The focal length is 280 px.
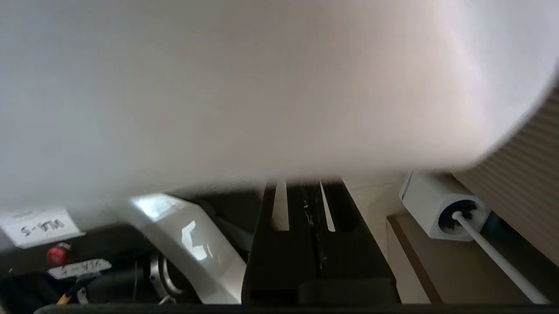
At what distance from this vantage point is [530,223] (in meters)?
0.35

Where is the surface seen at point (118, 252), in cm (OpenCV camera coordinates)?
(-24.0, 14.1, 41.3)

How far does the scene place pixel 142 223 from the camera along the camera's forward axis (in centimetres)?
38.3

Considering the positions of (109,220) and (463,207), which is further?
(463,207)

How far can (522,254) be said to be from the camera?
0.49 m

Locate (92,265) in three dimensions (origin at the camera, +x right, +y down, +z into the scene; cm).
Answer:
(-29.0, 16.8, 43.0)

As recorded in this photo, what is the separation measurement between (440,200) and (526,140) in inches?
8.32

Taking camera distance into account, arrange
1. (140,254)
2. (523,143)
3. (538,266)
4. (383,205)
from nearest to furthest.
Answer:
(523,143), (140,254), (538,266), (383,205)

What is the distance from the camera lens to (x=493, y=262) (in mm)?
521

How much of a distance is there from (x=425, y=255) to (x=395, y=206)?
0.15m

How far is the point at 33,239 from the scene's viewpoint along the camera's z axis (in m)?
0.40

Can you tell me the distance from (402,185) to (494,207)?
0.838ft

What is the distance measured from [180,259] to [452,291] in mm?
474

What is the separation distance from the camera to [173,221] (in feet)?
1.28

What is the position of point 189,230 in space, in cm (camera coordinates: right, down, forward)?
(-12.9, 10.4, 39.7)

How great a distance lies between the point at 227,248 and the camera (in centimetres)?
41.8

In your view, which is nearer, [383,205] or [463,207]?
[463,207]

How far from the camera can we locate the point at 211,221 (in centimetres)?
40.0

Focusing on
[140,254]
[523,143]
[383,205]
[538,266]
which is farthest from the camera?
[383,205]

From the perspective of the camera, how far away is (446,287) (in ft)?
1.68

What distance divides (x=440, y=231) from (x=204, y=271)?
1.489 ft

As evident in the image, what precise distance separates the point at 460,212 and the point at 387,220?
7.55 inches

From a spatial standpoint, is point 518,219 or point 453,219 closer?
point 518,219
